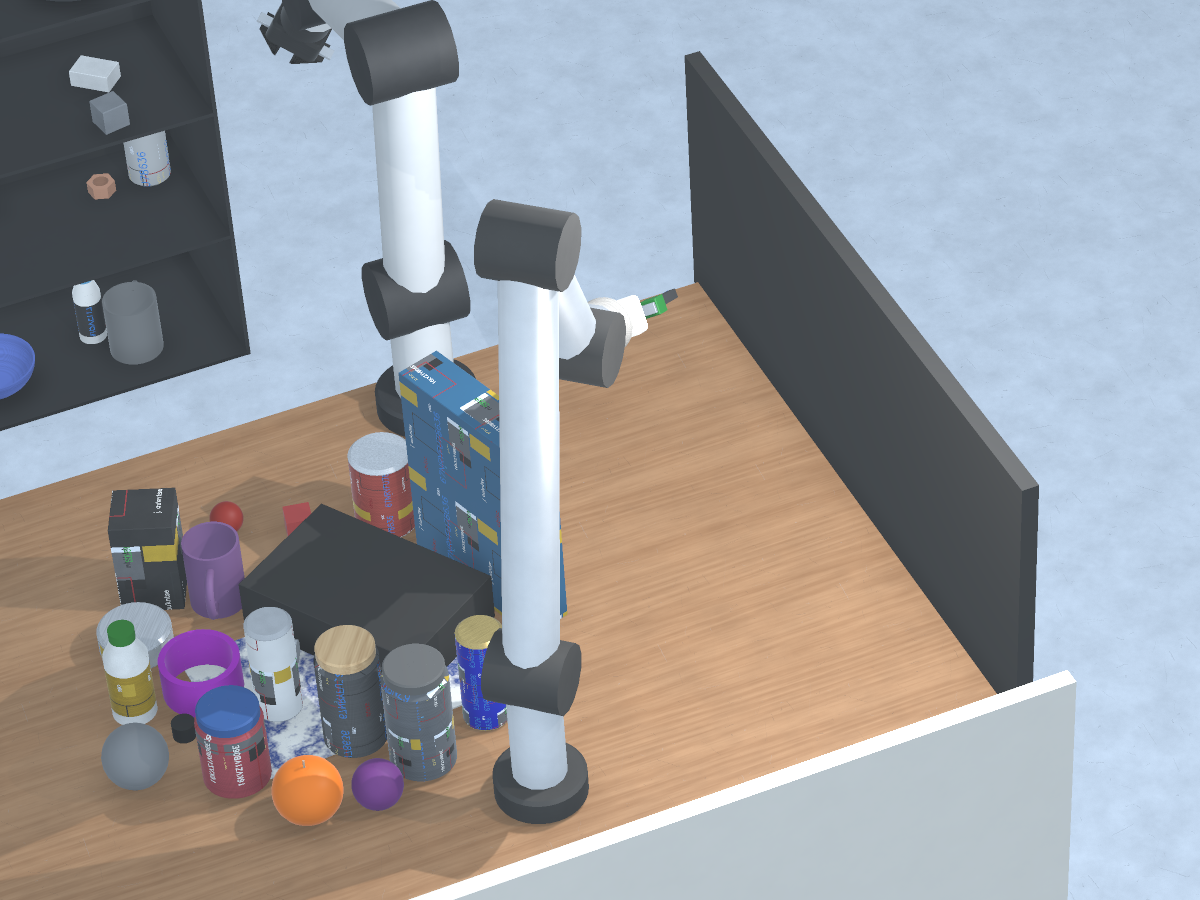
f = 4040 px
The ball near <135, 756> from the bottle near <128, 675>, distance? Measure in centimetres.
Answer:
approximately 11 cm
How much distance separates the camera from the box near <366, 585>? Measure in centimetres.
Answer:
approximately 455 cm
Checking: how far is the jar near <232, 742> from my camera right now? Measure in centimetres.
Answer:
approximately 434 cm
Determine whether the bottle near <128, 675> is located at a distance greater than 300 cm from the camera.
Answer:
yes
